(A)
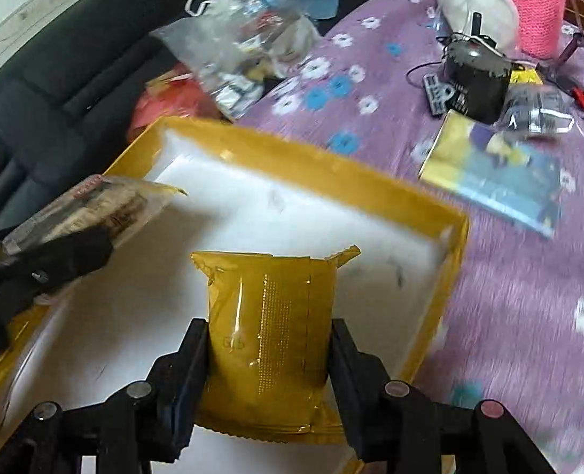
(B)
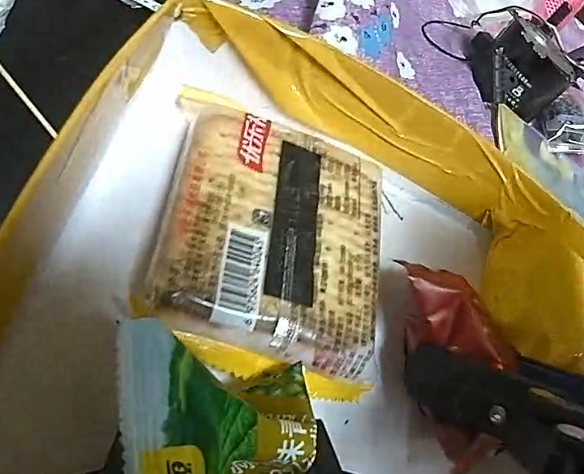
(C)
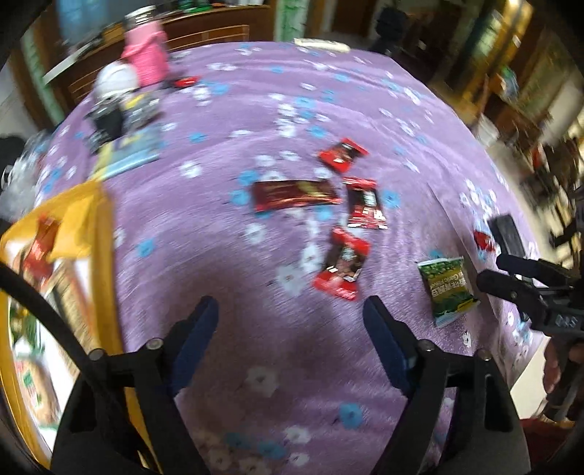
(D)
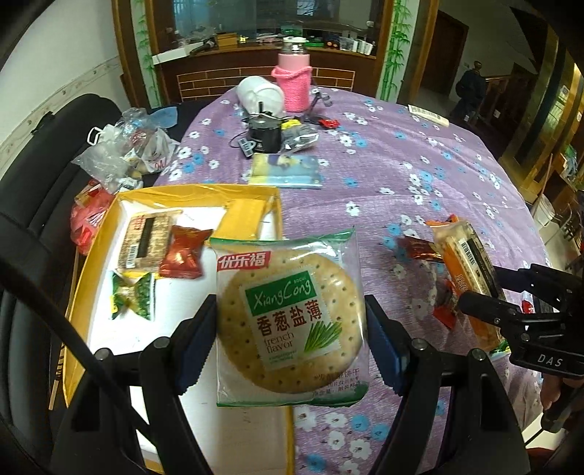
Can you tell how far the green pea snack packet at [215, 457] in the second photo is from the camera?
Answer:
9.3 cm, roughly.
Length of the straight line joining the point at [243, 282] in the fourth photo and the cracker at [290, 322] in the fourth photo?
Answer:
That's roughly 2.9 cm.
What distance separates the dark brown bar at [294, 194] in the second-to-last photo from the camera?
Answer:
The dark brown bar at [294, 194] in the second-to-last photo sits about 20.2 cm away.
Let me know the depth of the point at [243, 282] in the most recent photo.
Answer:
It's 10.7 cm away.
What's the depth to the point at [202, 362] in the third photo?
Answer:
Estimated at 14.6 cm.
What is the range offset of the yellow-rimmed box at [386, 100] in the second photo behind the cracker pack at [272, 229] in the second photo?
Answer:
By about 4.0 cm.
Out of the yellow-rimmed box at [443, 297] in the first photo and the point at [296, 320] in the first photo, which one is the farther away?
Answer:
The yellow-rimmed box at [443, 297] in the first photo is the farther one.
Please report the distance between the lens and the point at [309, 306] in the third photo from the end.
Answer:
Its depth is about 13.9 cm.
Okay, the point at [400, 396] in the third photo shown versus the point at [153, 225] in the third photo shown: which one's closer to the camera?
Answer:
The point at [400, 396] in the third photo shown, I think.
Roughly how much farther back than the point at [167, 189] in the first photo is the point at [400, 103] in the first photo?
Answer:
My estimate is 10.4 cm.
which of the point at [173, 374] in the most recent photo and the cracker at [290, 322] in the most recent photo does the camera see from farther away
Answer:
The farther one is the cracker at [290, 322] in the most recent photo.
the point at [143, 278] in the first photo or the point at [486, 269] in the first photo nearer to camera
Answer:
The point at [486, 269] in the first photo is nearer.
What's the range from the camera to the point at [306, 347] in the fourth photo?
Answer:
It's roughly 9.6 cm from the lens.
